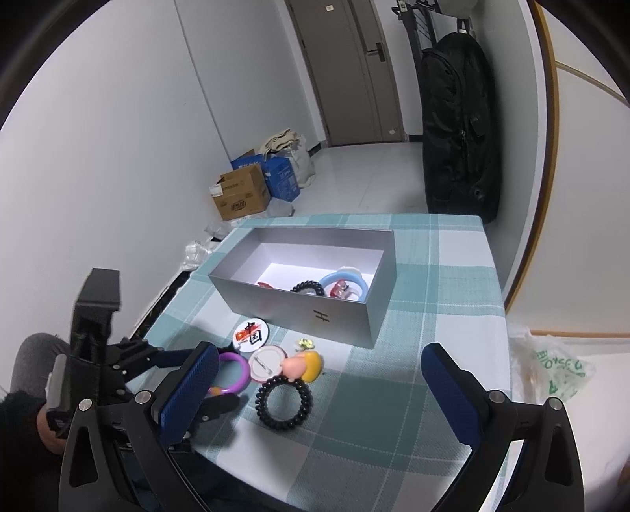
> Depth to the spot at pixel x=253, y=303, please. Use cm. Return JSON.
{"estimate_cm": 24}
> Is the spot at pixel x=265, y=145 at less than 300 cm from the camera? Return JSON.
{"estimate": true}
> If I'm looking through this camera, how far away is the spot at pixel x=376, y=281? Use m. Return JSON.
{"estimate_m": 0.19}
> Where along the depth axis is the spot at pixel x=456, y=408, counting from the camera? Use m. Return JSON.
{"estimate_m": 0.07}
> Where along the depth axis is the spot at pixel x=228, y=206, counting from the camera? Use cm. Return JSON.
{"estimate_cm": 119}
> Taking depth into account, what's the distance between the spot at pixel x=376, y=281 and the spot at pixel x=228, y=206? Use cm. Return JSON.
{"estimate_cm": 120}
